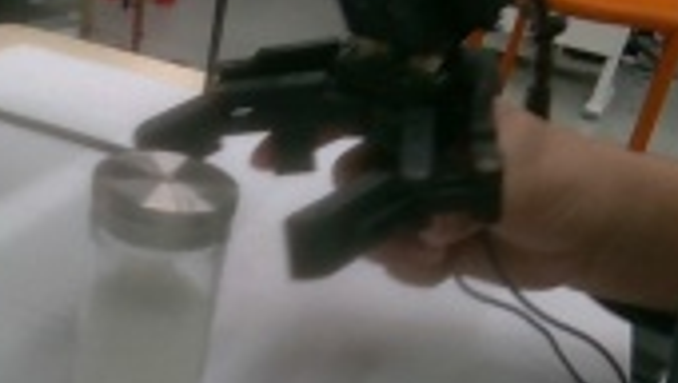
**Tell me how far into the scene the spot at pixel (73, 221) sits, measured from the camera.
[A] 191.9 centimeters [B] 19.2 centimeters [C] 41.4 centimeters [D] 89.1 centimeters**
C

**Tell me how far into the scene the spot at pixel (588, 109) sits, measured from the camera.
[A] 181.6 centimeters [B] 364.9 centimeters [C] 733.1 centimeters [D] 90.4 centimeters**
B

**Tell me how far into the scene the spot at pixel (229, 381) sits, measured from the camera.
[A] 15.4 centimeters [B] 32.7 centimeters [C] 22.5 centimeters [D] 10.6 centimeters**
B

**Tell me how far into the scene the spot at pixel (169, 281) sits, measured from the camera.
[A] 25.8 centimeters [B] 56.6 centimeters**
A

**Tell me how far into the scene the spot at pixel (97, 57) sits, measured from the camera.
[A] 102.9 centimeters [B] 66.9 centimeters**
B

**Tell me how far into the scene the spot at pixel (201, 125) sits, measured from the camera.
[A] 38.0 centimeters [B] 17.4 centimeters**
A

